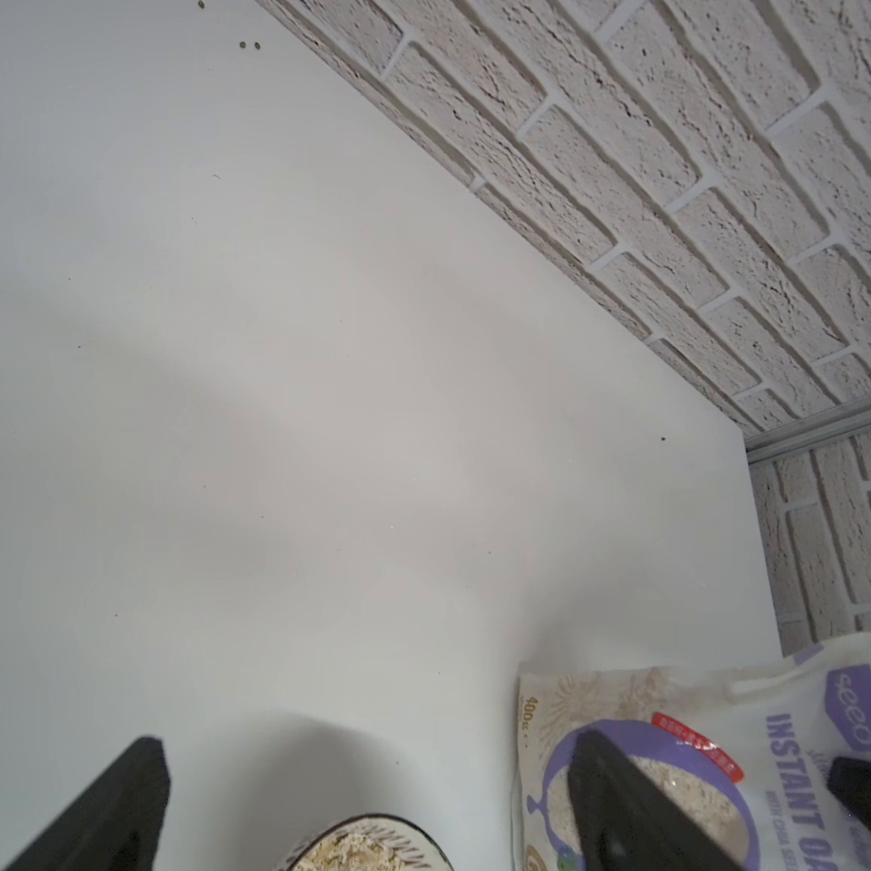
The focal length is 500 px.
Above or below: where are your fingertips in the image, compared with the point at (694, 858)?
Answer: Above.
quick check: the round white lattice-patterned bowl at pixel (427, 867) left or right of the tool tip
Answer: Right.
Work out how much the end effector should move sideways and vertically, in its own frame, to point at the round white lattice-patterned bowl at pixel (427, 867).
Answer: 1.0 in to the right and 7.0 in down.
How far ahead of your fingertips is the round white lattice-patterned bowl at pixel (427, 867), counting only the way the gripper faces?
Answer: Roughly 2.6 in.
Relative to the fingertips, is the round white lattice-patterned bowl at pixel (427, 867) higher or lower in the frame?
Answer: Lower.
